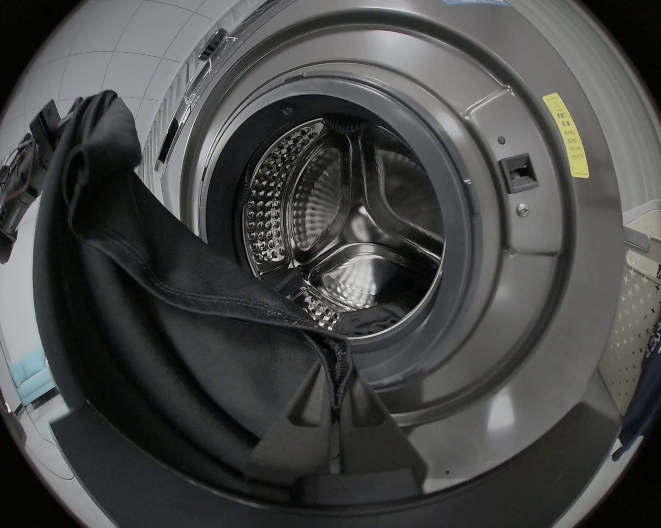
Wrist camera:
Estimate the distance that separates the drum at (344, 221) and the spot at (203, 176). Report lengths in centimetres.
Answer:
30.2 centimetres
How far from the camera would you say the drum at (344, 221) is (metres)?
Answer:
0.417 metres
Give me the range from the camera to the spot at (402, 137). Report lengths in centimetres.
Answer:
9.2 centimetres
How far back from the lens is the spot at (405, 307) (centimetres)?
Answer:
25.3 centimetres
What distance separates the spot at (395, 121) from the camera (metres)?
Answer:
0.089 metres
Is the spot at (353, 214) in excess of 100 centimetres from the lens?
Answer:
no
